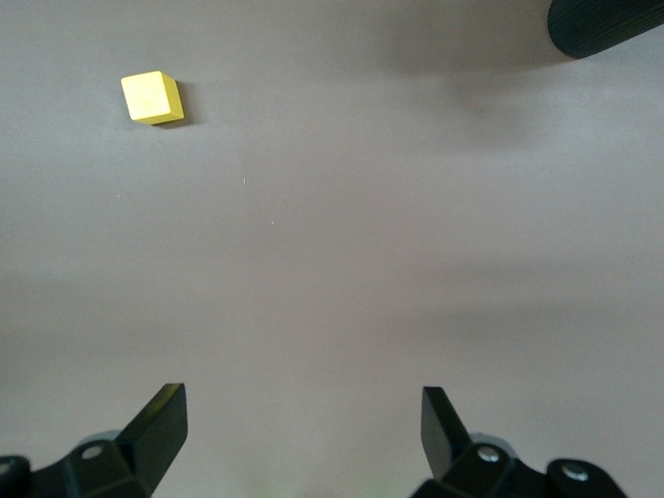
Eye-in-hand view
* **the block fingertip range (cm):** 44.4
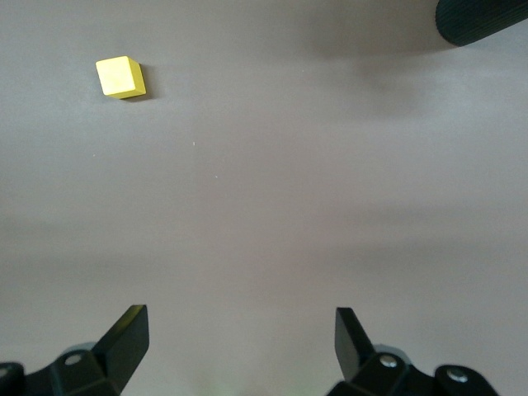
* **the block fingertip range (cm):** 44.4
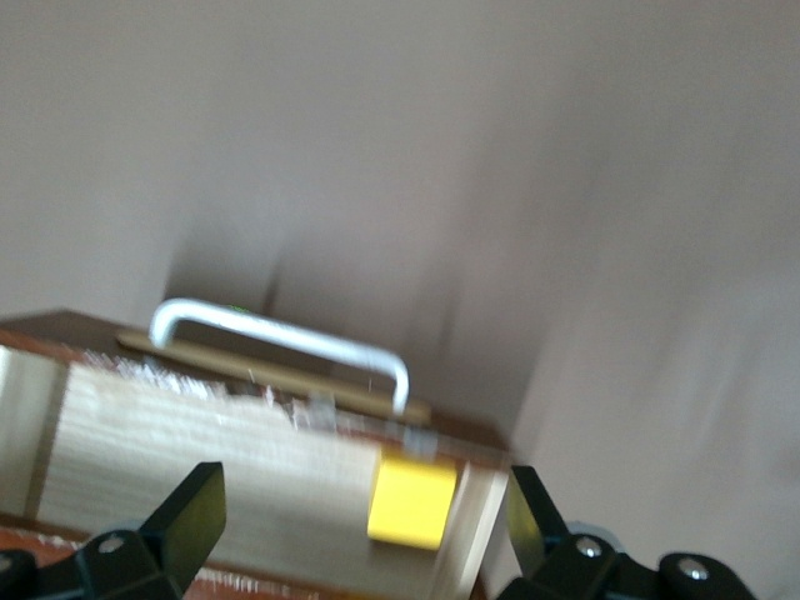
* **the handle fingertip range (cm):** 15.0
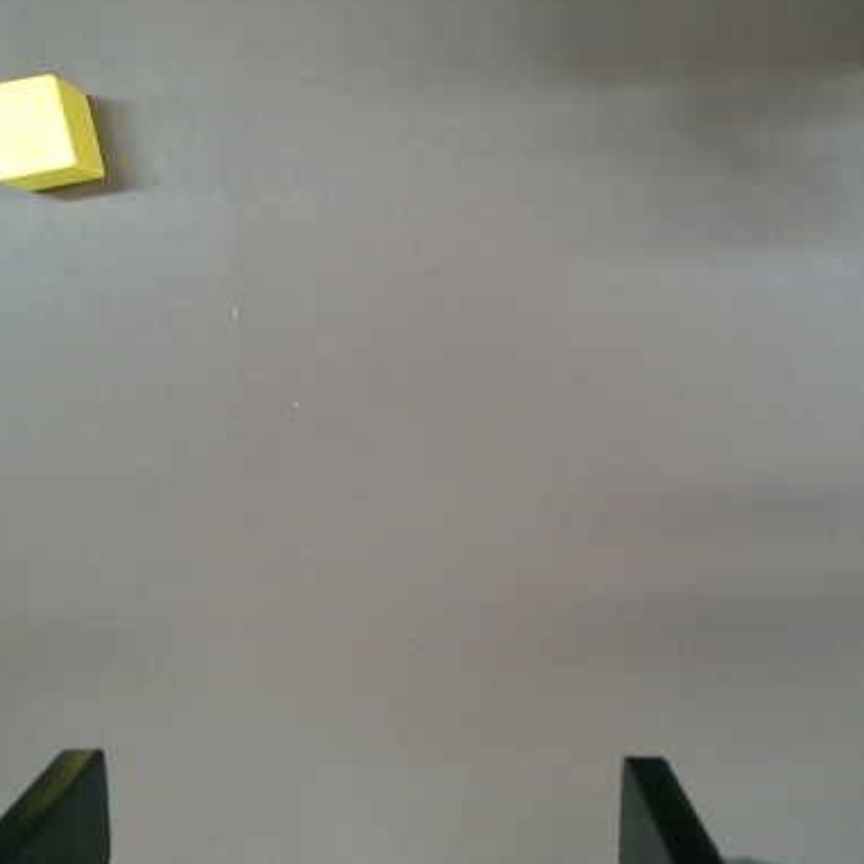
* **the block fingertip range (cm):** 44.4
